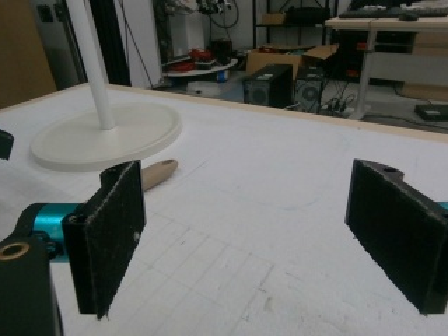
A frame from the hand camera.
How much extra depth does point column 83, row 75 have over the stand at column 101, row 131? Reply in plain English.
Point column 83, row 75 is more remote from the camera than the stand at column 101, row 131 by 1.7 metres.
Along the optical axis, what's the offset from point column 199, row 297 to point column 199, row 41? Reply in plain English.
The depth gap between point column 199, row 297 and the farther point column 199, row 41 is 3.0 metres.
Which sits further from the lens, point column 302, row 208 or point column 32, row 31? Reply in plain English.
Measured from the camera, the farther of point column 32, row 31 and point column 302, row 208 is point column 32, row 31.
